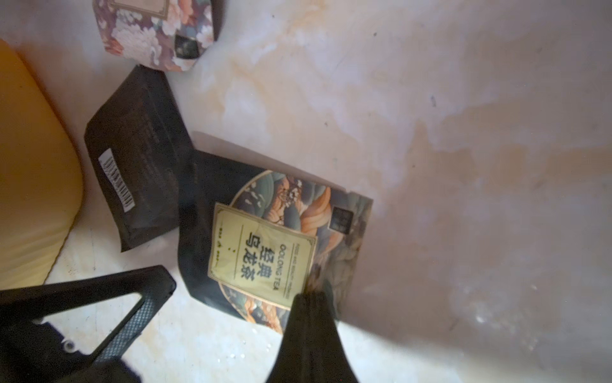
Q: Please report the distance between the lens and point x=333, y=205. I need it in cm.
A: 8.9 cm, roughly.
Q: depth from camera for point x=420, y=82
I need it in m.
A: Roughly 0.071 m from the viewpoint.
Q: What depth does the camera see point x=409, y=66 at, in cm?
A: Maybe 7.2 cm.
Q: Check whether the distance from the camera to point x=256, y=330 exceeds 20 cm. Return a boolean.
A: False
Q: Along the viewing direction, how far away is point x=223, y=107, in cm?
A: Point x=223, y=107 sits about 10.1 cm away.
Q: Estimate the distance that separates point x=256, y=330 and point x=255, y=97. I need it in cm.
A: My estimate is 11.3 cm.
